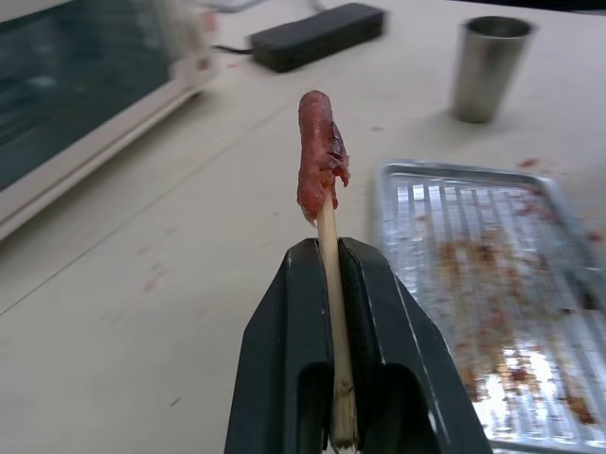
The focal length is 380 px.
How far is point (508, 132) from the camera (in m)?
0.353
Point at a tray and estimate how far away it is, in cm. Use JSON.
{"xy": [485, 245], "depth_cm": 25.3}
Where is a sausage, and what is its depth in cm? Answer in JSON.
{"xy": [325, 160], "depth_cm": 11.2}
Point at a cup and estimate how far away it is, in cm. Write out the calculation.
Position in the image: (495, 40)
Endpoints: (460, 56), (510, 78)
Apparent size = sqrt((510 - 460)^2 + (78 - 56)^2) = 55 px
Physical size: about 5.0 cm
Distance from the camera = focal length * physical size / apparent size = 380 * 5.0 / 55 = 34.5 cm
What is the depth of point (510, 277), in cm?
23.4
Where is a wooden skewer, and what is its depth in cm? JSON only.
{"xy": [344, 427], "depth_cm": 6.5}
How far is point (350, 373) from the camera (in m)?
0.068
